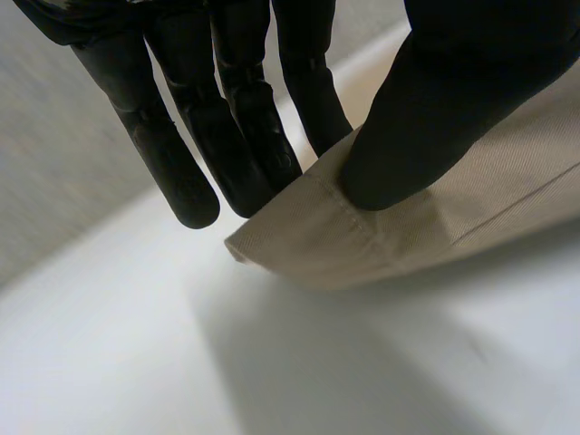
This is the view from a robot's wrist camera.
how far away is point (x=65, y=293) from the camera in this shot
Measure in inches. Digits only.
14.5
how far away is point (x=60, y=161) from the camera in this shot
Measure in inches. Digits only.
19.4
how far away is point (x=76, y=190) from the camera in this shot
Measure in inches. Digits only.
20.1
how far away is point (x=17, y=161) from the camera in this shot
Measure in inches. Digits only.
18.5
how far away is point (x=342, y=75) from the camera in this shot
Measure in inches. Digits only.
23.0
